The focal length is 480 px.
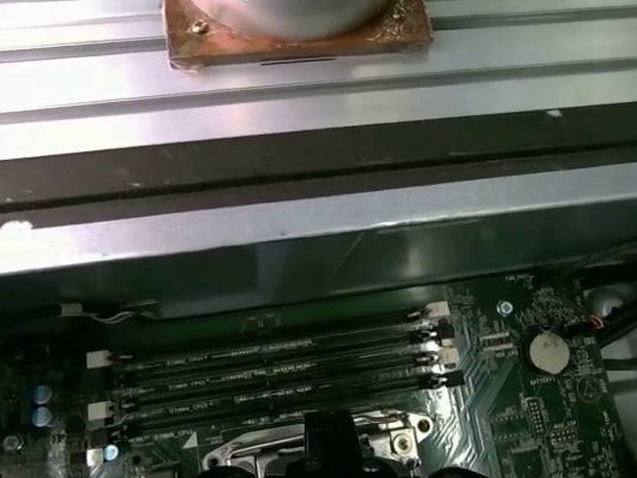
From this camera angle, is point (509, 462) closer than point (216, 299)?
No

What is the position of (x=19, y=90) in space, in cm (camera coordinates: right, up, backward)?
(-16.5, 8.2, -25.6)

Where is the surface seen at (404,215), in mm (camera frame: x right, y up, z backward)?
(14, 4, -81)

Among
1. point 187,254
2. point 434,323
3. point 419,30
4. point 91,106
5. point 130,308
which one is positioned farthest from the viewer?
point 419,30

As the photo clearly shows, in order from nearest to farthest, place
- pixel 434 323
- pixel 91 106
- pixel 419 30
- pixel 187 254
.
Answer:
pixel 187 254 < pixel 434 323 < pixel 91 106 < pixel 419 30

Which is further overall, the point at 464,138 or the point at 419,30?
the point at 419,30

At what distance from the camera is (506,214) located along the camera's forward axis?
8.4 centimetres

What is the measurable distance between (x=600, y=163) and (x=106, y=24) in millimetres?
280

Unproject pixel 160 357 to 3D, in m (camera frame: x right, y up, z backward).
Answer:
(-0.070, -0.052, -0.208)

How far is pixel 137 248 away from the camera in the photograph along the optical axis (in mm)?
74

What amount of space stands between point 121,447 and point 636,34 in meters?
0.388

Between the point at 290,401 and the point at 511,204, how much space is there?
15.5 cm

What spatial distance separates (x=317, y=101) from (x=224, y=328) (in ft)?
0.470

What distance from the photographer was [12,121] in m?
0.251

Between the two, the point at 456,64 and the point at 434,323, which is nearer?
the point at 434,323

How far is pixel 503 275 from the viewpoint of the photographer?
0.782 ft

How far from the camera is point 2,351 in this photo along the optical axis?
0.661 feet

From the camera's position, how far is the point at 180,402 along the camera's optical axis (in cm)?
20.5

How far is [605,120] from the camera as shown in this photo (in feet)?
0.292

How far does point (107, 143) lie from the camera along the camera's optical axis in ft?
0.839

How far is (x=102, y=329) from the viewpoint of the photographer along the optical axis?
0.208 m

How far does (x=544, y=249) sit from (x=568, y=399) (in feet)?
0.259

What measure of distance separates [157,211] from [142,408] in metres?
0.155
